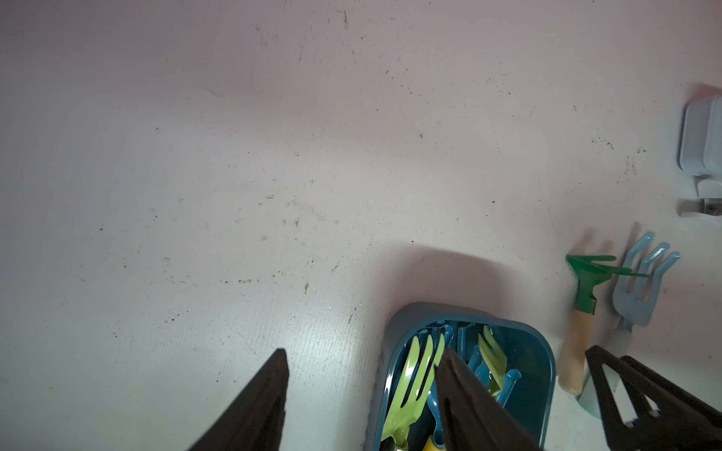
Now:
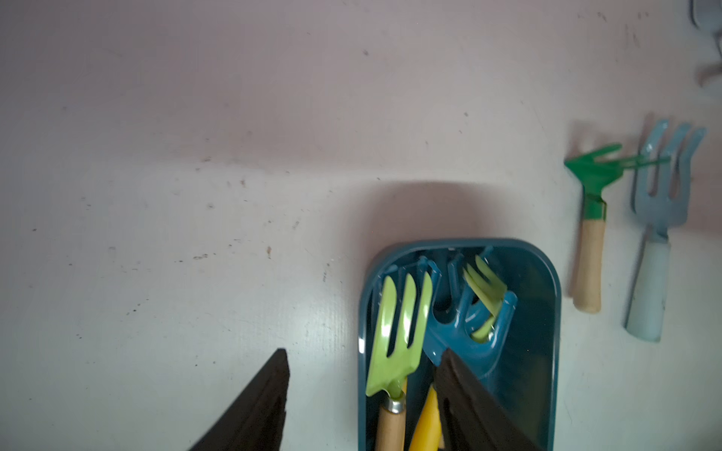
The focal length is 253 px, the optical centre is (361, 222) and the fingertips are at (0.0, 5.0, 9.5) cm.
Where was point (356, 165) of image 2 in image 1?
[396, 226]
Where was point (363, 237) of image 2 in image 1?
[390, 290]
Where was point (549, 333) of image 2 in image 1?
[541, 409]
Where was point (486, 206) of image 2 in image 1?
[497, 282]
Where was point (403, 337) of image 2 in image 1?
[415, 389]
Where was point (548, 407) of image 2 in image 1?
out of view
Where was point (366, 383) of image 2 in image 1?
[382, 429]
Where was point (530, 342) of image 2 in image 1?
[524, 414]
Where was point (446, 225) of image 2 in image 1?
[462, 292]
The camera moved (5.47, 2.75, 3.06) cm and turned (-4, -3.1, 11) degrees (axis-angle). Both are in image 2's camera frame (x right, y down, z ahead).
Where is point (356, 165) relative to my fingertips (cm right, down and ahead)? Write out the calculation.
Same point in image 1: (396, 226)
Lens distortion: small
Corrected for the turn = (396, 226) rotated by (4, 3.1, -11) degrees = (409, 200)
Disparity in x = 409 − 356 = 53 px
Pixels from centre = 409 − 361 = 48 px
Depth = (focal length × move right − pixels from centre × move ahead) ÷ disparity = (253 × 5.47 − 48 × 3.06) ÷ 53 = (1383.91 − 146.88) ÷ 53 = 1237.03 ÷ 53 = 23.3 cm
Right of the camera ≈ -0.5 cm
Down from the camera ≈ -5.0 cm
From the fingertips = (right, down, depth) − fingertips = (-0.5, -5.0, 23.3) − (0.0, 5.0, 9.5) = (-0.5, -10.0, 13.8) cm
Would the fingertips close on that exact spot? no
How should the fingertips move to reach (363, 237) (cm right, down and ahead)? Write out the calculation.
Same point in image 1: (390, 290)
Lens distortion: small
Corrected for the turn = (390, 290) rotated by (4, 3.1, -11) degrees = (414, 264)
Disparity in x = 414 − 363 = 51 px
Pixels from centre = 414 − 361 = 53 px
Depth = (focal length × move right − pixels from centre × move ahead) ÷ disparity = (253 × 5.47 − 53 × 3.06) ÷ 51 = (1383.91 − 162.18) ÷ 51 = 1221.73 ÷ 51 = 24.0 cm
Right of the camera = (x − centre x) × depth ÷ focal length = (363 − 361) × 24.0 ÷ 253 = 0.2 cm
Down from the camera = (y − centre y) × depth ÷ focal length = (237 − 222) × 24.0 ÷ 253 = 1.4 cm
From the fingertips = (right, down, depth) − fingertips = (0.2, 1.4, 24.0) − (0.0, 5.0, 9.5) = (0.2, -3.6, 14.5) cm
Would the fingertips close on that exact spot? no
